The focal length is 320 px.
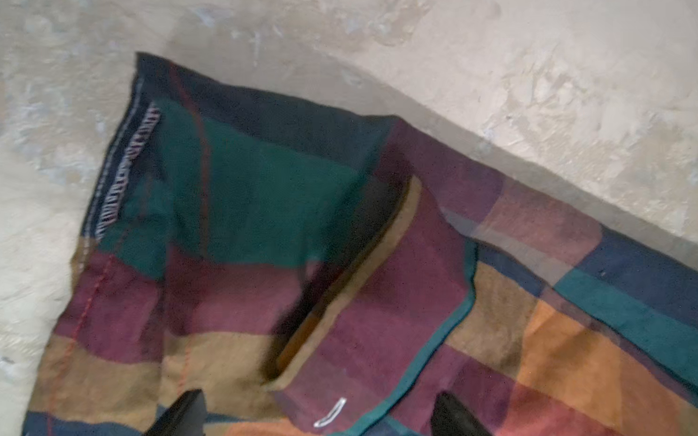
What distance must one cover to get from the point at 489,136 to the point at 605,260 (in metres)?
0.07

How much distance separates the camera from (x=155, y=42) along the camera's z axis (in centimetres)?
11.3

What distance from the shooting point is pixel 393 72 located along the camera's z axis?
133 mm

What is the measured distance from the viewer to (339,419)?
0.411 ft

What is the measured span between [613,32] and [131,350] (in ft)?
0.77

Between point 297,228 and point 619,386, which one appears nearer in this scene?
point 297,228

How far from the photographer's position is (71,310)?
10.9 centimetres

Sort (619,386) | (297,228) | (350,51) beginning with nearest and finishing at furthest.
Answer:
(297,228), (350,51), (619,386)

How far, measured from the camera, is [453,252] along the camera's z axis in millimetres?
126

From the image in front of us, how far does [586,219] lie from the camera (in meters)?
0.14

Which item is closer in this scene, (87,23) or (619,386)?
(87,23)

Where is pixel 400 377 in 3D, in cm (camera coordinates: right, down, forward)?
(2.0, 5.9, 12.6)

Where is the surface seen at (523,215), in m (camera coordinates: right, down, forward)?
(0.069, -0.001, 0.135)

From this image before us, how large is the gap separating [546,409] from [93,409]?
186 mm

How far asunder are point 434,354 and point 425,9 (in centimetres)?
12.9

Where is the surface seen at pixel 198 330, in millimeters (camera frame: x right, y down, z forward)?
(-51, 36, 101)

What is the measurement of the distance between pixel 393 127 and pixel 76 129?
12.0 centimetres

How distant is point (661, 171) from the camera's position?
16.8 cm

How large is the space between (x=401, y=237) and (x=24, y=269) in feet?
0.49

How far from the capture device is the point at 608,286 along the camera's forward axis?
6.00 inches

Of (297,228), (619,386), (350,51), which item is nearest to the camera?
(297,228)

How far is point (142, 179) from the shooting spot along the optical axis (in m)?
0.11

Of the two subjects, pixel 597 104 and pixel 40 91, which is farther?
pixel 597 104
